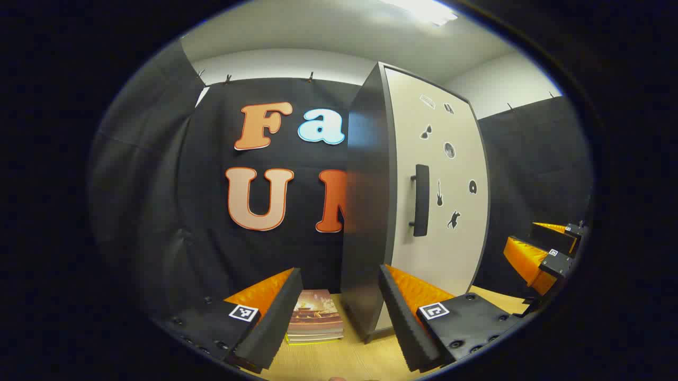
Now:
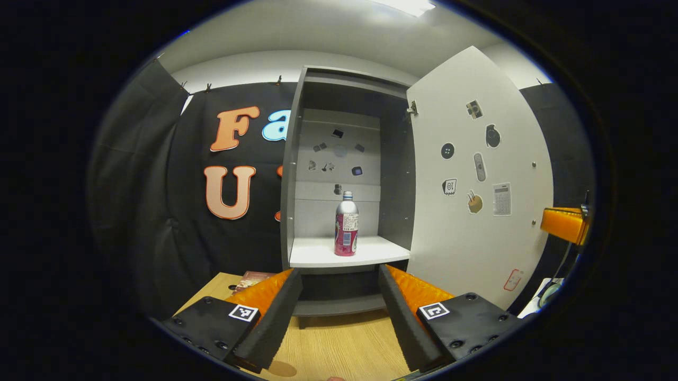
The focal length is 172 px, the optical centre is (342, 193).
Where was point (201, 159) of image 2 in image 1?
[220, 159]
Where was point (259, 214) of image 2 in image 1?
[296, 224]
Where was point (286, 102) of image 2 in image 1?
[323, 101]
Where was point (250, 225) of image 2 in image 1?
[284, 237]
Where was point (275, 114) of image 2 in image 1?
[311, 112]
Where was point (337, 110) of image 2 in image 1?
hidden
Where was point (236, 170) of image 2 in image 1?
[269, 173]
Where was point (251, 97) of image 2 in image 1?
[280, 92]
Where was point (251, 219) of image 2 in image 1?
[286, 230]
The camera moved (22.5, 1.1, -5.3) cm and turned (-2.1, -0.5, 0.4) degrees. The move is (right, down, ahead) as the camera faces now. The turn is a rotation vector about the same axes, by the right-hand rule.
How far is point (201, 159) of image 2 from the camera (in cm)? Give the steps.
In image 1: (220, 159)
Lens distortion: too large to triangulate
Depth ≈ 71.1 cm
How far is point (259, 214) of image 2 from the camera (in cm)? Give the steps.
In image 1: (296, 224)
Lens distortion: too large to triangulate
Depth ≈ 77.5 cm
